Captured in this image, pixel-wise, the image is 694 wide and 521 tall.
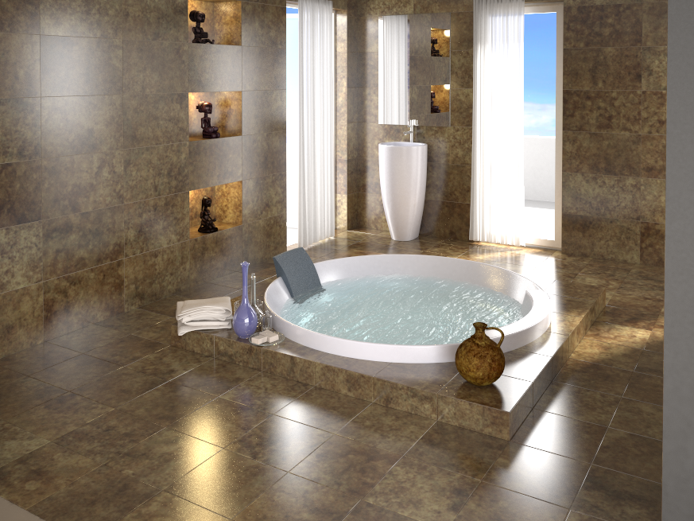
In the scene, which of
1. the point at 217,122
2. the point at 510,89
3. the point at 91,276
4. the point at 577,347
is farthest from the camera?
the point at 510,89

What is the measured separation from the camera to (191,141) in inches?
195

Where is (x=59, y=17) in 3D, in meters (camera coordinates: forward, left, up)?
(3.85, 1.70, 1.40)

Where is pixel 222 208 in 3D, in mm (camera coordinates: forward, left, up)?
(5675, 1017, 426)

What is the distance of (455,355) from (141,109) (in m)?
2.55

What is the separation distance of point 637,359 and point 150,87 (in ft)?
11.2

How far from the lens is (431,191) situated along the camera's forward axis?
21.7ft

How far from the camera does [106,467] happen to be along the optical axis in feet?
9.87

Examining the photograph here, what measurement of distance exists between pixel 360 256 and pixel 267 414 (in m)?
2.02

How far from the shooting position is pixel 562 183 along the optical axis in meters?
5.95

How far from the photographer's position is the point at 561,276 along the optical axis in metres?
5.47

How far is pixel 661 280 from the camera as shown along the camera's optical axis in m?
5.36

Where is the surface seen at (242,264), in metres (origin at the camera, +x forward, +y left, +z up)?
(3.86, 0.57, -0.01)

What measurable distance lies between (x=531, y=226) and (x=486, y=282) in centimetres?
256

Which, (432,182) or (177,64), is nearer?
(177,64)

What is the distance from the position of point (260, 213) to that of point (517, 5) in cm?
288

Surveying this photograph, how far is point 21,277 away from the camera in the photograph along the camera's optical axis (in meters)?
4.03

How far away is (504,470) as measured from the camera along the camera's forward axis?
9.74 feet

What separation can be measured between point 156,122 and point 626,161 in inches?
148

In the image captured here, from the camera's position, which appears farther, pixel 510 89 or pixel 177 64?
pixel 510 89

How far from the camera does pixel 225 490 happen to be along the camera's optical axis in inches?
112

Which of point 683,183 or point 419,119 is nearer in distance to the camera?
point 683,183

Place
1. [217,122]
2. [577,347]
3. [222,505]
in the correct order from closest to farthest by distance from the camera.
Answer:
[222,505]
[577,347]
[217,122]
